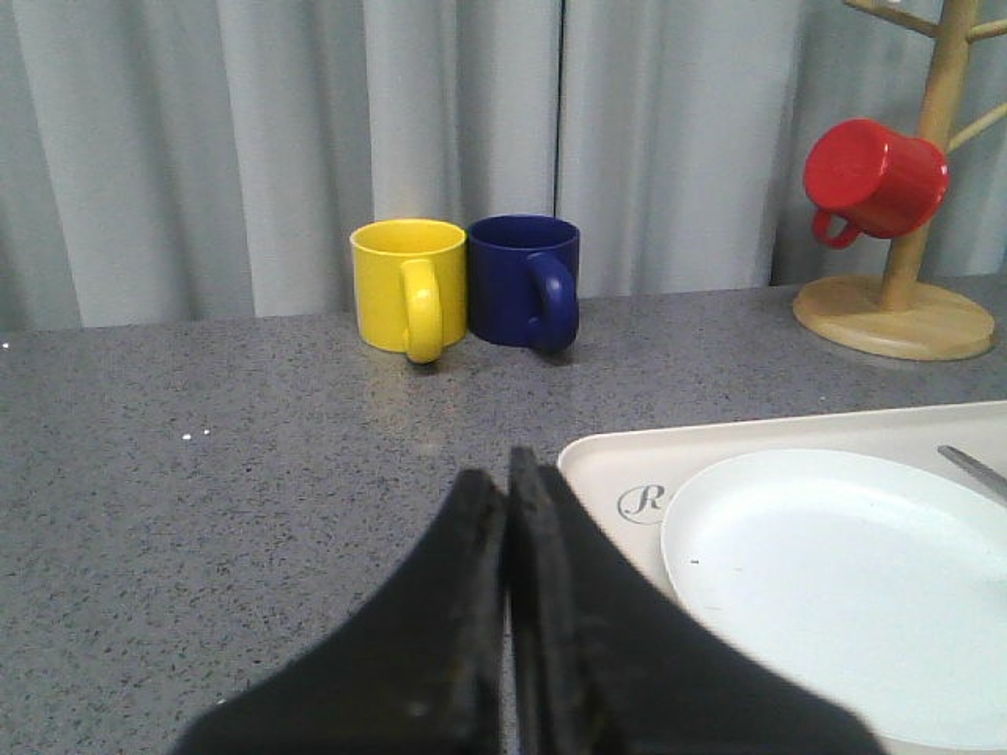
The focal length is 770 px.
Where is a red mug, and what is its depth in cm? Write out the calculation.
Location: (872, 176)
Edge pixels: (864, 119), (887, 237)
Span in the image = √((887 - 864)² + (237 - 119)²) = 120 px
Real span ≈ 8.8 cm
Depth = focal length × real span / span in the image = 770 × 8.8 / 120 = 56.5 cm
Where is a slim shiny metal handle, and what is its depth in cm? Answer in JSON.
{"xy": [970, 464], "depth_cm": 44.9}
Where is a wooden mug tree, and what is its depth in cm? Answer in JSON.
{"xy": [889, 315], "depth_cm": 62.3}
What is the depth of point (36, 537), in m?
0.40
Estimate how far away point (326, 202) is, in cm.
64.1
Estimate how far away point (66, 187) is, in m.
0.58
